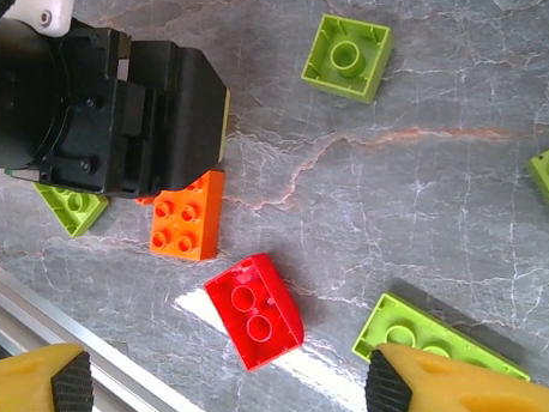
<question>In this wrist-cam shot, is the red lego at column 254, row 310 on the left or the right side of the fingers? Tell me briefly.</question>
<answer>Easy: right.</answer>
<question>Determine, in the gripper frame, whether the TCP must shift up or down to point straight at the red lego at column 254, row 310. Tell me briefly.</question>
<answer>It's down.</answer>
